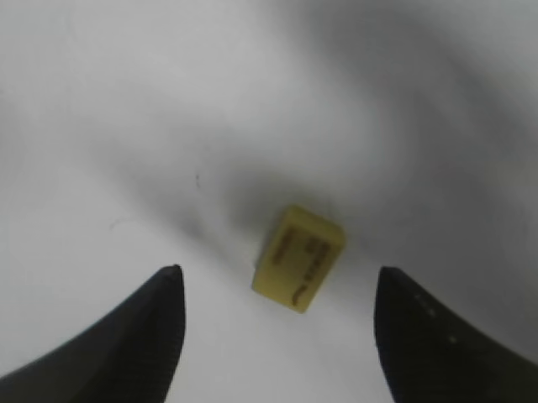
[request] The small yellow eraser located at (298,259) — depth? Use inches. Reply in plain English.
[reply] Relative to the camera, the small yellow eraser located at (298,259) sits at a depth of 5.6 in.
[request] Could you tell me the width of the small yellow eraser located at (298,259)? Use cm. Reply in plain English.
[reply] For the small yellow eraser located at (298,259), the width is 2.6 cm.
